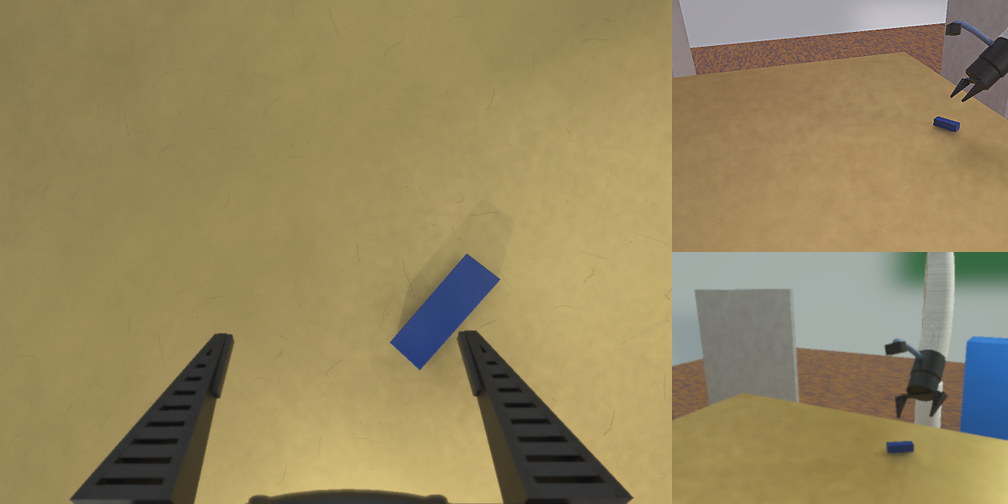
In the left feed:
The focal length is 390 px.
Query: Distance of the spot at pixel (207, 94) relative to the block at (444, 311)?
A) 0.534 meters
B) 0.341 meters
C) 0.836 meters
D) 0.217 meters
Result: D
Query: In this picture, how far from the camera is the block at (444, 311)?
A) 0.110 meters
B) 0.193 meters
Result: B
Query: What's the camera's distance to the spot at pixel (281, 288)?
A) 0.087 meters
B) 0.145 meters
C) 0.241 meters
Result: C
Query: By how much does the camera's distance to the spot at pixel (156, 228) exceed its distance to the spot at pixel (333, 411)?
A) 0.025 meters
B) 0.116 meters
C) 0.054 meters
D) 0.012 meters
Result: C
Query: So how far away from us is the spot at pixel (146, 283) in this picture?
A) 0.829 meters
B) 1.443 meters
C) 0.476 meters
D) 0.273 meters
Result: D
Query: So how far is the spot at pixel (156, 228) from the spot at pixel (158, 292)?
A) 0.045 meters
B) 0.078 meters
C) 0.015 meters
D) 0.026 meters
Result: A
